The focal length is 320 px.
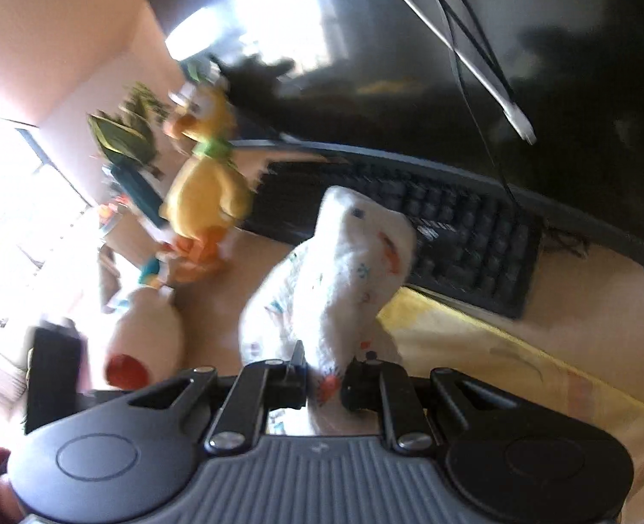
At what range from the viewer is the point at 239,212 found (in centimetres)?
42.4

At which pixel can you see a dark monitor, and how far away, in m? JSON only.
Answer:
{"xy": [406, 98], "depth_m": 0.242}

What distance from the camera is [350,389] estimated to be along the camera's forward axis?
0.09 metres

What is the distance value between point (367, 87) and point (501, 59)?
0.14 metres

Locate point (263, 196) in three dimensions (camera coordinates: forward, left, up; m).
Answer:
(0.478, 0.089, 0.100)

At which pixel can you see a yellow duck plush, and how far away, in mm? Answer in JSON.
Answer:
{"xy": [205, 189], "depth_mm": 427}

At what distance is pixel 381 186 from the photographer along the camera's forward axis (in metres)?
0.35

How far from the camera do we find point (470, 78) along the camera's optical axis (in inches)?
7.18

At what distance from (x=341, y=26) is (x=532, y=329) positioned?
0.31 metres

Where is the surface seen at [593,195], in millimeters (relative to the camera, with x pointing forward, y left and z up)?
(156, -183, 47)

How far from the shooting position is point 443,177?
0.880ft

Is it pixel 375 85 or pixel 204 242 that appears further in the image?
pixel 204 242

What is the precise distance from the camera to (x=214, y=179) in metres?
0.43

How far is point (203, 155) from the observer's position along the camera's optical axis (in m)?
0.44

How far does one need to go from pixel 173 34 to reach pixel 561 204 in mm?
630

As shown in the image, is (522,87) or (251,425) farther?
(522,87)

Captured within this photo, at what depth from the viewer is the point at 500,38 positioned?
0.14 m

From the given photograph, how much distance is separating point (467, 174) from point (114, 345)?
39.4cm

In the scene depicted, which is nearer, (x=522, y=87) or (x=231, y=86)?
(x=522, y=87)
